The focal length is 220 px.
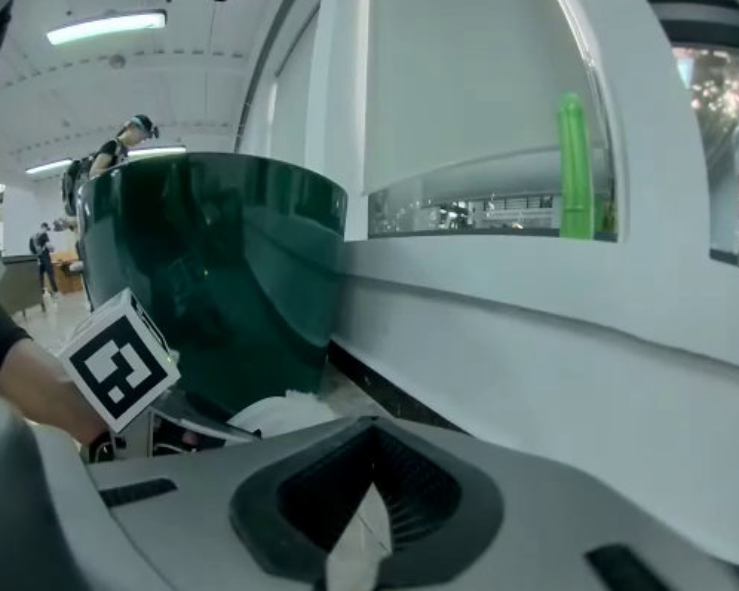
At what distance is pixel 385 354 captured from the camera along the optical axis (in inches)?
21.13

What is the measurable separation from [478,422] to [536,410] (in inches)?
4.17

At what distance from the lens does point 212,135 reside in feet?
10.090

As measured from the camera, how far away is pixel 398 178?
2.190 feet

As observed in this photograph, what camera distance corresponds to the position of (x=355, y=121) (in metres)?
0.774

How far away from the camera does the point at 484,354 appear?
1.066ft

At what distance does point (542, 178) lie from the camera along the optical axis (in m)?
0.391

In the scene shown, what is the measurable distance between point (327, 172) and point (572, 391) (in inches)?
35.07

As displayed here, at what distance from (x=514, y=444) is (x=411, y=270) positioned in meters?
0.348

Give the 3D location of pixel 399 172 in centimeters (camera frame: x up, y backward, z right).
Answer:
(38.6, -65.9, 9.4)

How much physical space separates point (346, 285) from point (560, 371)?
0.559 meters

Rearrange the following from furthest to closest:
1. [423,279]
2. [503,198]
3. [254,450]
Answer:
[503,198]
[423,279]
[254,450]

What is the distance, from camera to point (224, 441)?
149 millimetres

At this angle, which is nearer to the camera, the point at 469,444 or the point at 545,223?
the point at 469,444

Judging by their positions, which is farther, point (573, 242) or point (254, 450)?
point (573, 242)

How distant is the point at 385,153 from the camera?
2.318ft

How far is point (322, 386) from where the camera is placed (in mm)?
630

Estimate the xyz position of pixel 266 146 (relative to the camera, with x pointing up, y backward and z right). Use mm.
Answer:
(1562, -1999, -1065)

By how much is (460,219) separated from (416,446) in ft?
2.323

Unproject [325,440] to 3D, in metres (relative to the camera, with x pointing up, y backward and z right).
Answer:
(-0.058, -0.079, -0.018)

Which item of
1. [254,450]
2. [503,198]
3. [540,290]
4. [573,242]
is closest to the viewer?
[254,450]

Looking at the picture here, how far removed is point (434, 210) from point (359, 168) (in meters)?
0.344
